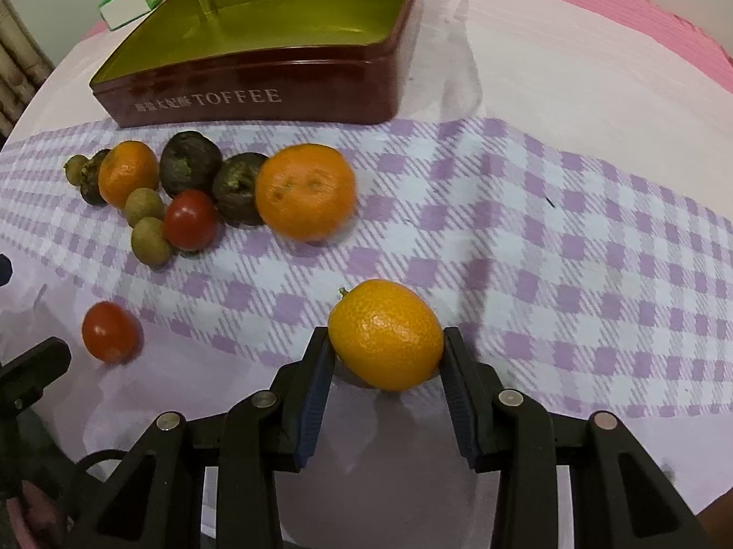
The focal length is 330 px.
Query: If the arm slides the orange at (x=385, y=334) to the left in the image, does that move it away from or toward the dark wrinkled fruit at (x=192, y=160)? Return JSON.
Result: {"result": "toward"}
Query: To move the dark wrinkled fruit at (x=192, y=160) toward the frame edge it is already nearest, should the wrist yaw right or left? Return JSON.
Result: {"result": "right"}
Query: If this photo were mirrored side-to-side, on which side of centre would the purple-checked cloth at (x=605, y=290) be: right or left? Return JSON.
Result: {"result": "left"}
